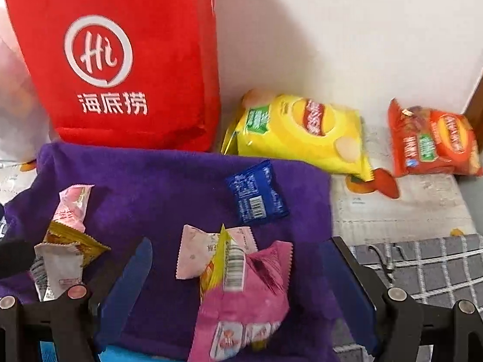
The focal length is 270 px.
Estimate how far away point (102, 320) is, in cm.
6.3
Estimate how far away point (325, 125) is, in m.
0.327
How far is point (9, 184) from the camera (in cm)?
30.0
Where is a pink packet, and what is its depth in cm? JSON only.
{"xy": [245, 312], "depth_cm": 15.9}
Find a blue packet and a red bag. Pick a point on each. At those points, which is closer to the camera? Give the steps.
Blue packet: at (256, 193), depth ≈ 27.3 cm
Red bag: at (128, 48), depth ≈ 22.4 cm
Depths: 22.4 < 27.3
Closer: red bag
